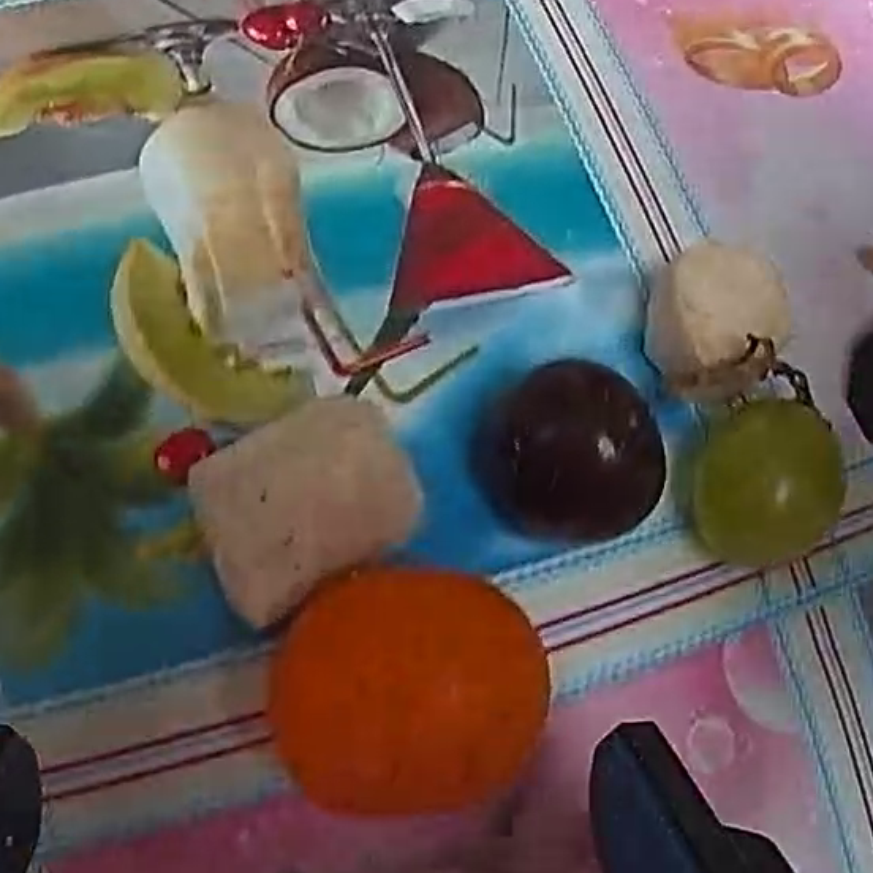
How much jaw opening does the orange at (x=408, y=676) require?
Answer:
Around 3.4 cm across.
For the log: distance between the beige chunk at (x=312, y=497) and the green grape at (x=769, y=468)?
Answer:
approx 7.4 cm
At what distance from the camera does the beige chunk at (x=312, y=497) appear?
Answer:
Roughly 12.3 cm from the viewpoint.
